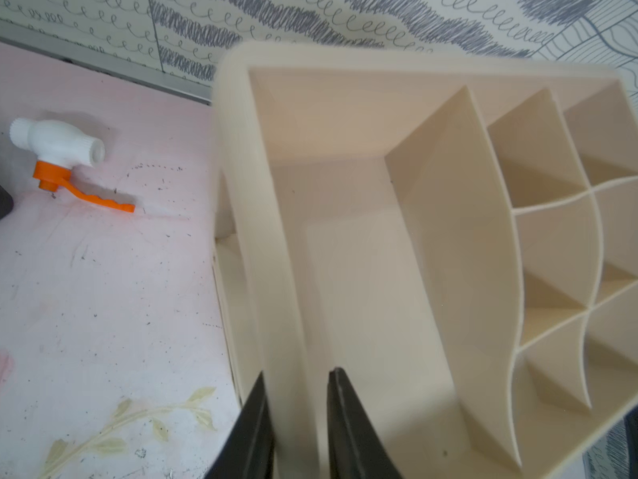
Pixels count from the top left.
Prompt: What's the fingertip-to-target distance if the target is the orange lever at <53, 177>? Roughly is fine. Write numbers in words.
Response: three hundred twenty-five millimetres

